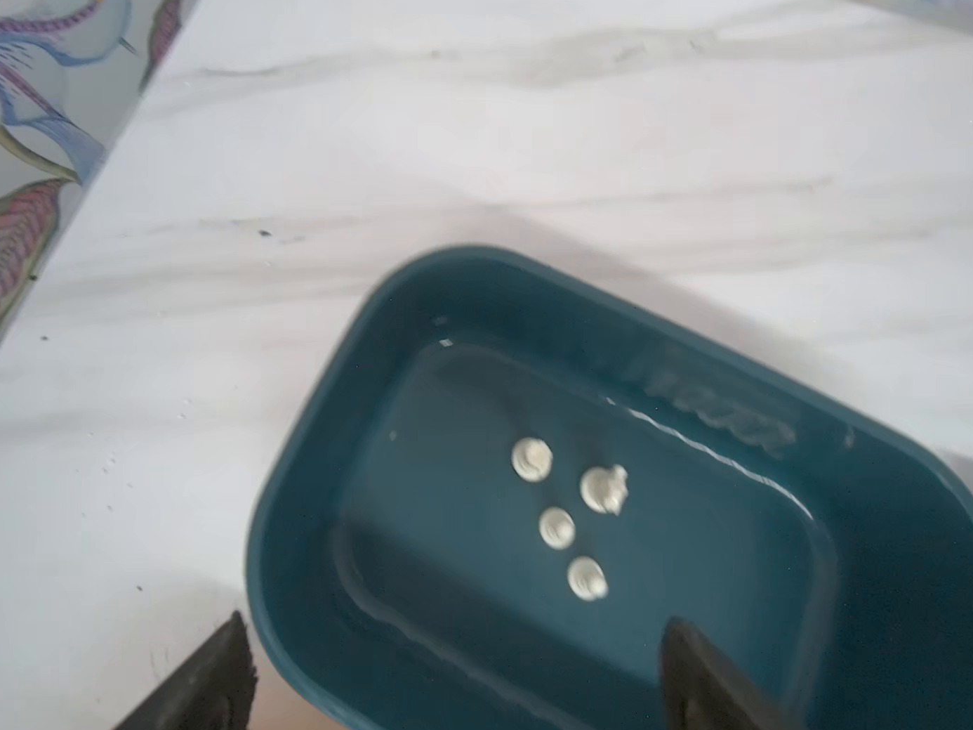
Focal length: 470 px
### Is the teal tray located at (797, 532) to the gripper's left or to its right?
Pretty sure it's right.

### how far is the teal tray located at (797, 532) in front of gripper along the direction its pointing
The teal tray located at (797, 532) is 10.7 cm ahead.

